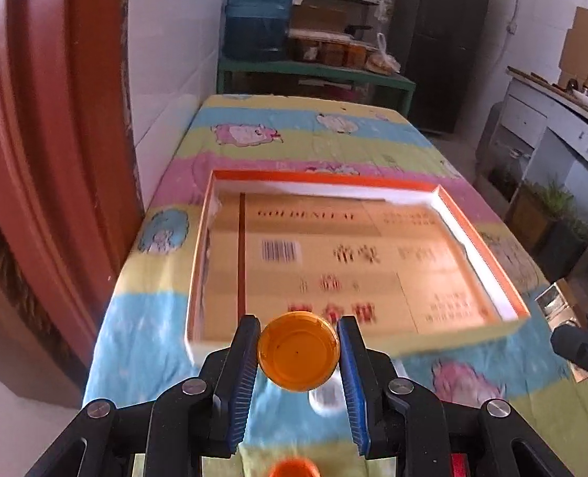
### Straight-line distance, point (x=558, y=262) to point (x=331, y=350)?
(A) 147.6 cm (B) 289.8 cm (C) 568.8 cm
(A) 147.6 cm

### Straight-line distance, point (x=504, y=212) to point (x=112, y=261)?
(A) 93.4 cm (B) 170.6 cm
(B) 170.6 cm

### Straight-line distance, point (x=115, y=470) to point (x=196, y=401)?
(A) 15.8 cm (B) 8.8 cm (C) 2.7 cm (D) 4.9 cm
(C) 2.7 cm

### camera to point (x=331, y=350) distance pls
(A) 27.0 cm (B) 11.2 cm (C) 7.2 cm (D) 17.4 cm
(B) 11.2 cm

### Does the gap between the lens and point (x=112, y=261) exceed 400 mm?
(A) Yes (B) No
(B) No

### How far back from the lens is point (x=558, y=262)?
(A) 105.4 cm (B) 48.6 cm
(A) 105.4 cm

